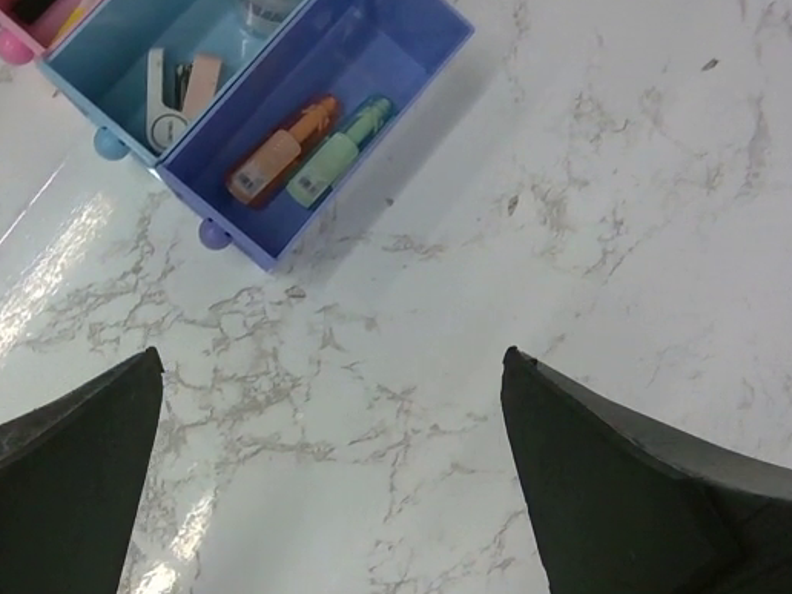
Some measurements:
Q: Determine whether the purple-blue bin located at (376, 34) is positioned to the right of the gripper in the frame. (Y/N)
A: Y
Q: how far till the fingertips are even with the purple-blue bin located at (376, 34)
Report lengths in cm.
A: 28.5 cm
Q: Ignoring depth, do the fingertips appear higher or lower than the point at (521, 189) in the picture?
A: lower
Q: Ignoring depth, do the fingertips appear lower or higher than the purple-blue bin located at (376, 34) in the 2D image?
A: lower
